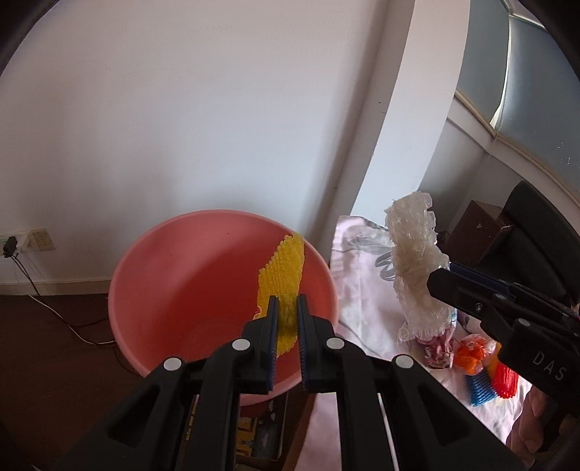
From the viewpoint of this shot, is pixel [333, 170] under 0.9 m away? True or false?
true
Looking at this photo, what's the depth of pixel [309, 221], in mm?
about 782 mm
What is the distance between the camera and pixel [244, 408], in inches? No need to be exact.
about 11 in
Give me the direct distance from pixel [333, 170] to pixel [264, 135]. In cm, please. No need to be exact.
about 25 cm
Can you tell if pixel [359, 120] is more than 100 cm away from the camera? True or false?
false
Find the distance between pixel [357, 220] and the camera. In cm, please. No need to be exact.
about 37 cm
